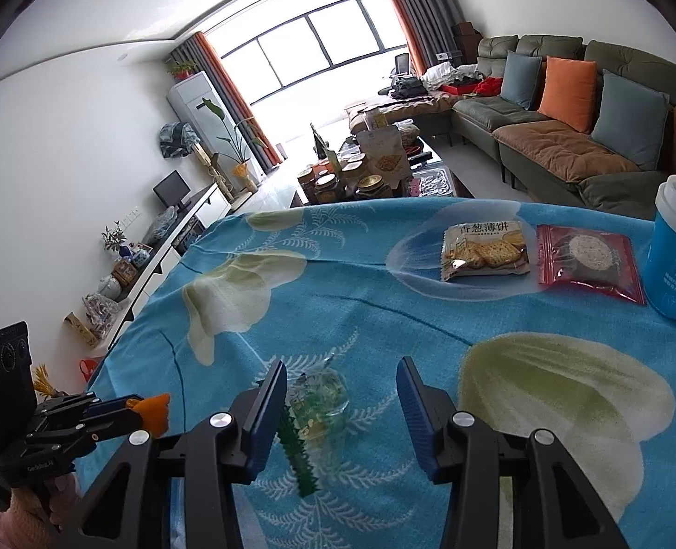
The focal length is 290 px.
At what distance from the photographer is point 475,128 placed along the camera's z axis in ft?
4.615

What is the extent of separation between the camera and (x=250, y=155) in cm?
315.2

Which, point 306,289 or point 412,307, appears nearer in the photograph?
point 412,307

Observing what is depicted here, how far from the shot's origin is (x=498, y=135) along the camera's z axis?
110.1cm

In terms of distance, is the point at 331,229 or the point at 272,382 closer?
the point at 272,382

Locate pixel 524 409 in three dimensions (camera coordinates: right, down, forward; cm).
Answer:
(8.6, 6.1, 10.0)

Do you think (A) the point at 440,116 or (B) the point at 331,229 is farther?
(A) the point at 440,116

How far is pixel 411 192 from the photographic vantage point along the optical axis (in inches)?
34.27

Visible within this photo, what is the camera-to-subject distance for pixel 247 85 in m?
3.758

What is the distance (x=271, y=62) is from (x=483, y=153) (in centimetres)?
380.8

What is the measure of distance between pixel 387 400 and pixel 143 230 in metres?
2.604

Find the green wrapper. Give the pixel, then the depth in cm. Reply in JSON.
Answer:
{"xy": [315, 407], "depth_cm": 14.0}

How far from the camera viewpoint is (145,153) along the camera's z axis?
7.065ft

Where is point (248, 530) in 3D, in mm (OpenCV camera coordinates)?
(-50, 138, 101)

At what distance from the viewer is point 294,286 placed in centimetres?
23.9

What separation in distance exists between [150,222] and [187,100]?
1543mm

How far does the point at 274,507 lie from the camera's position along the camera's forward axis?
110mm

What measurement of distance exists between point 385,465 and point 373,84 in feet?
15.781
